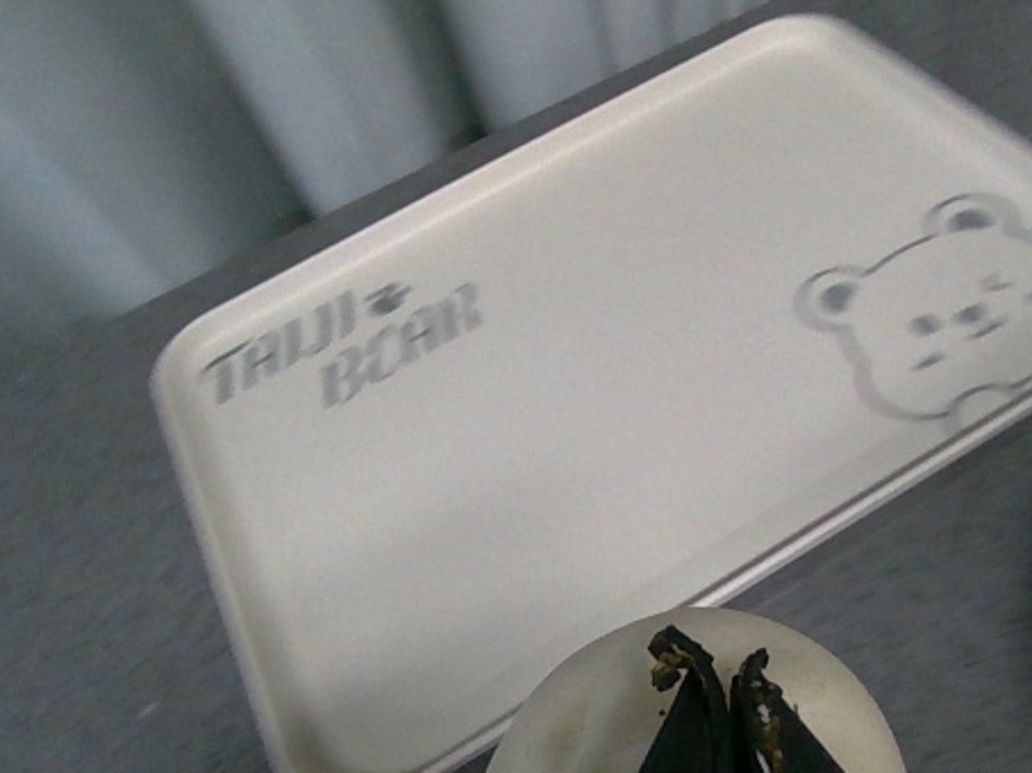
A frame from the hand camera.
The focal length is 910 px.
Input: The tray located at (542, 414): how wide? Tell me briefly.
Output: 15.1 in, roughly.
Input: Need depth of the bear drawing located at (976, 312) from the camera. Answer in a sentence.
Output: The bear drawing located at (976, 312) sits about 14.3 in away.
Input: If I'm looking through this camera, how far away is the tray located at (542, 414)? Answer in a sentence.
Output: It's about 14.9 in away.
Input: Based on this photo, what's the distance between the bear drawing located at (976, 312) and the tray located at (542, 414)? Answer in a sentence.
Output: My estimate is 7.1 in.
